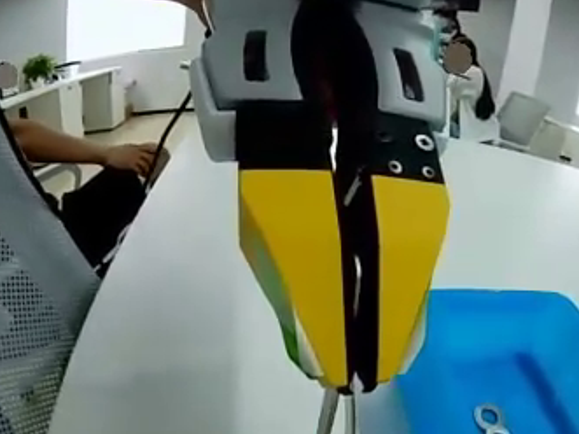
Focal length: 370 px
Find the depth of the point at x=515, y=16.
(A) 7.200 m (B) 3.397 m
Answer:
B
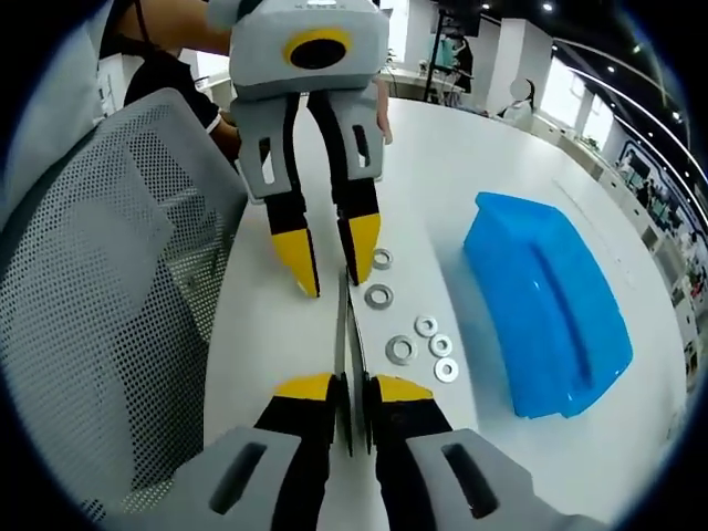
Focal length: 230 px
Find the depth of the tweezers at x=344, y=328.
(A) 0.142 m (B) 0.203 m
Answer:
A
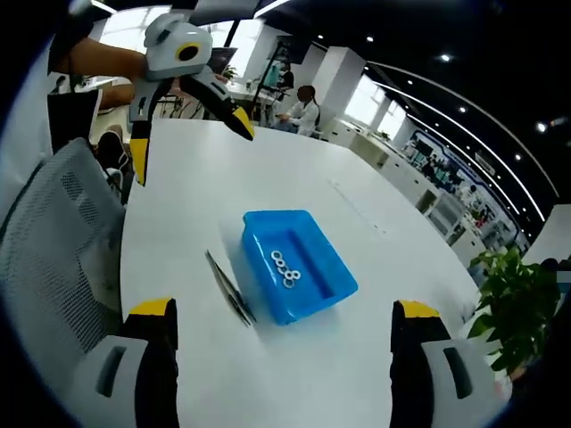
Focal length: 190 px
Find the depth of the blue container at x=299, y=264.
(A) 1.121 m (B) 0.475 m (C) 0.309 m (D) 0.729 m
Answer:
C
